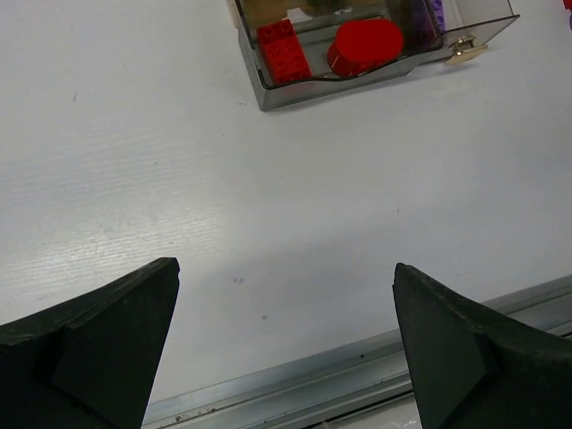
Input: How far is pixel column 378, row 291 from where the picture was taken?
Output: 0.372 metres.
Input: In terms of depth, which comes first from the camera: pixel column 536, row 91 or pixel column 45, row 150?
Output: Pixel column 45, row 150.
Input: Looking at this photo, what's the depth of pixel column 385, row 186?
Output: 0.382 metres.
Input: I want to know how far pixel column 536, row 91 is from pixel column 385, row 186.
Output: 0.203 metres.
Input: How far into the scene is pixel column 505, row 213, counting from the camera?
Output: 0.398 metres.
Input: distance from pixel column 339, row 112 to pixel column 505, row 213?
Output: 0.200 metres.
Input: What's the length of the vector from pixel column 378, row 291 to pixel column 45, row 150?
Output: 0.319 metres.
